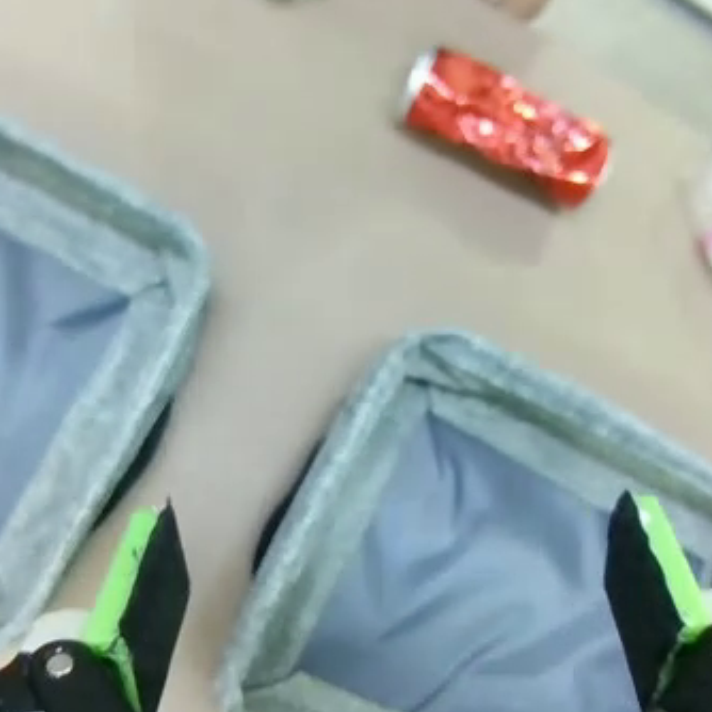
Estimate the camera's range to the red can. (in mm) 433
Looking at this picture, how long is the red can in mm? 128
